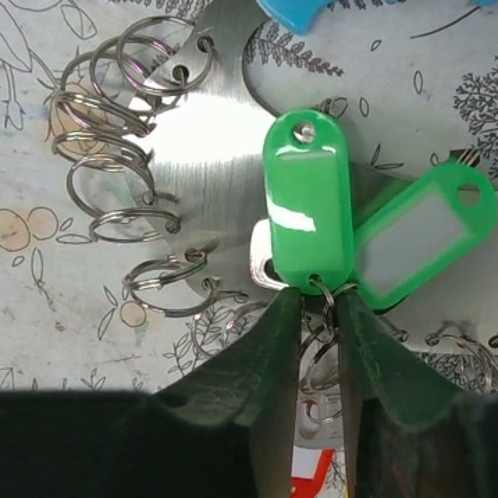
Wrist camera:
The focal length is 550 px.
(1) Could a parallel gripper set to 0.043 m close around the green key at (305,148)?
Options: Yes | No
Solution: Yes
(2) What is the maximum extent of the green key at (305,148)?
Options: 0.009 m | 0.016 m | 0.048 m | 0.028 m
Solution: 0.048 m
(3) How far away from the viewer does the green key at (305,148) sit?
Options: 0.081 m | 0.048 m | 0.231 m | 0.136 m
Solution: 0.136 m
